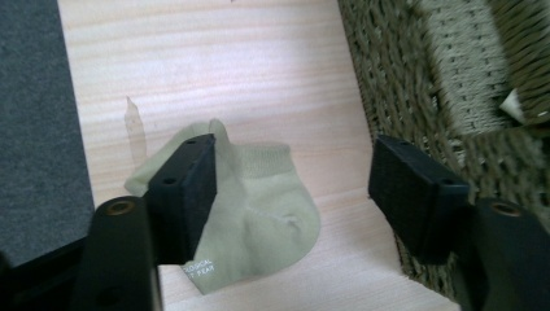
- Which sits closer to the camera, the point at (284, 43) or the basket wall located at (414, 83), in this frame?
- the basket wall located at (414, 83)
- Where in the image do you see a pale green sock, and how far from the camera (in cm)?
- (253, 219), 18.3 cm
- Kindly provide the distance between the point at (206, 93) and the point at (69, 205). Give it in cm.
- 74.4 cm
